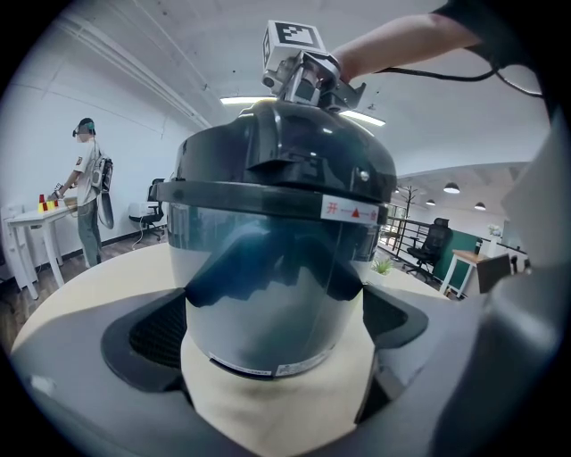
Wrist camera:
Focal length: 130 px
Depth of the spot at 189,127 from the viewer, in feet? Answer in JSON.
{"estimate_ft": 9.1}
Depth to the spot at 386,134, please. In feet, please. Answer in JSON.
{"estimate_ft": 10.2}
